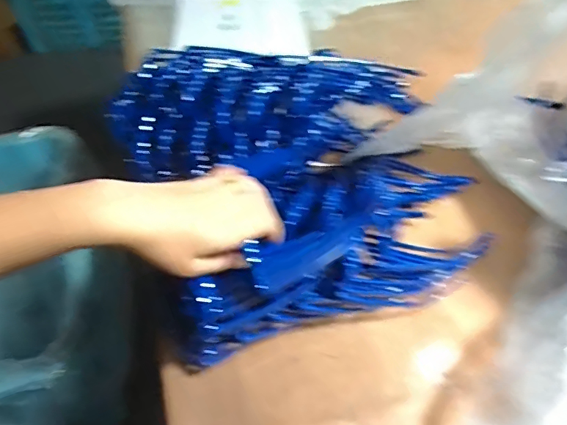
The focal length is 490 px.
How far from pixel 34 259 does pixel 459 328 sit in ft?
1.179

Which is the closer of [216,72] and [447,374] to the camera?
[447,374]

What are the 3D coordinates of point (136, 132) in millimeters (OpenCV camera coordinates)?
(-173, -94, 564)

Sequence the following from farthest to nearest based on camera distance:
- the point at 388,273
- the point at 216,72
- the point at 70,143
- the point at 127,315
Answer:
the point at 70,143
the point at 127,315
the point at 216,72
the point at 388,273

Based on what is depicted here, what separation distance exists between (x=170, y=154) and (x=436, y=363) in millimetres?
348

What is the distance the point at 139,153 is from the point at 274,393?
0.304 m

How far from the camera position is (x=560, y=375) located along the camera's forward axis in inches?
13.33

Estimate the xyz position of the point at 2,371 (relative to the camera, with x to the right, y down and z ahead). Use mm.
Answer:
(-314, 178, 534)

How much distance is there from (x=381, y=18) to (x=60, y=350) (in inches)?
27.73

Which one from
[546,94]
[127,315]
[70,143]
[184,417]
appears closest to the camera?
[184,417]

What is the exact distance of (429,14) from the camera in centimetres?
83.2

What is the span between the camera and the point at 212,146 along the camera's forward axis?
0.542 meters

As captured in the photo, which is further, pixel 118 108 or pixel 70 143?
pixel 70 143

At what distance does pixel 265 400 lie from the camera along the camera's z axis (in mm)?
405

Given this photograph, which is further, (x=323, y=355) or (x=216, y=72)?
(x=216, y=72)

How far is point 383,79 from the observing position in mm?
561

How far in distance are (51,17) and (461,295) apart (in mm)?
1875

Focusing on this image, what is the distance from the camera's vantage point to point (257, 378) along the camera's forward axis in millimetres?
416

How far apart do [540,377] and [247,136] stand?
1.168ft

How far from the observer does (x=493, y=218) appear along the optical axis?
1.817ft

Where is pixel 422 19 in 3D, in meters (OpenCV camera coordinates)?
(0.236, -0.327, 0.828)

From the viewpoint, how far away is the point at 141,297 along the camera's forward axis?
2.163ft

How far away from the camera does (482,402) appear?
36.6 centimetres
